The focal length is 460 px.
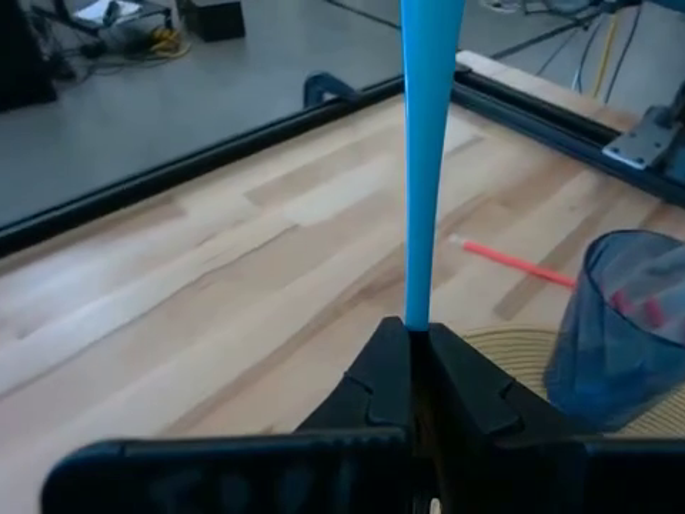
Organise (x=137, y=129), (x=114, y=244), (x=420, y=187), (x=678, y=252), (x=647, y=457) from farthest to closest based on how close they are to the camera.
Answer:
(x=137, y=129) → (x=114, y=244) → (x=678, y=252) → (x=420, y=187) → (x=647, y=457)

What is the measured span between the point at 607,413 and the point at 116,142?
2256 millimetres

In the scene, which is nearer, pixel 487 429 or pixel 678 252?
pixel 487 429

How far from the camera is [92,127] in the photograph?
2.195 metres

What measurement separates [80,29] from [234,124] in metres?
1.212

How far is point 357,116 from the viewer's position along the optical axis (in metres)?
0.603

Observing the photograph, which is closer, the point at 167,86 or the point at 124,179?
the point at 124,179

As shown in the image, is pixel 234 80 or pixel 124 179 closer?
pixel 124 179

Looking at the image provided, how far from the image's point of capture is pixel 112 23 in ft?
8.864

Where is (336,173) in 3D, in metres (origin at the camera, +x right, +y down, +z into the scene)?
(-0.006, -0.091, 0.507)

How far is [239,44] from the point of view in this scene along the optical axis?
115.86 inches

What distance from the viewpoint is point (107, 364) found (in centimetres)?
33.5

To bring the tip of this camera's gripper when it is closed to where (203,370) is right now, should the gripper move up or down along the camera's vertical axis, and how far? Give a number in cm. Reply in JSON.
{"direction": "down", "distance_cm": 6.0}

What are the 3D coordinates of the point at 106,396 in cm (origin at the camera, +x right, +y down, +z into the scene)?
(-15.6, 9.2, 31.7)

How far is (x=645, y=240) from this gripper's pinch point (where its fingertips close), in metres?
0.228

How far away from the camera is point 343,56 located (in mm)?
2869

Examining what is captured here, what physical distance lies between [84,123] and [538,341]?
2.389 m

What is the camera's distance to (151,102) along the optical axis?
7.805ft

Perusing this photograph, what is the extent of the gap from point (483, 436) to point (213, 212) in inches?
16.84

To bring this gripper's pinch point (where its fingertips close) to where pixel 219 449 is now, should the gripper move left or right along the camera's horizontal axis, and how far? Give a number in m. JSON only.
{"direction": "left", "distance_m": 0.028}

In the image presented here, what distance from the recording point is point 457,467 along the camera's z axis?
0.072 meters

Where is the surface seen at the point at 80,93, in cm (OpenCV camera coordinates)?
(-131.0, -82.2, 242.6)

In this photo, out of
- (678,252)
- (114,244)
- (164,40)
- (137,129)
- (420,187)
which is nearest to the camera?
(420,187)

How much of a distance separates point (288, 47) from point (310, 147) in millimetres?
2691

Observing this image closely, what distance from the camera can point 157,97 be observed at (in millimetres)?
2418

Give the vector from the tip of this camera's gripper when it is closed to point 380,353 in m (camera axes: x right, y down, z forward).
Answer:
(-0.012, -0.002, -0.023)

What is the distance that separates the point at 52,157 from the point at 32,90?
1.754ft
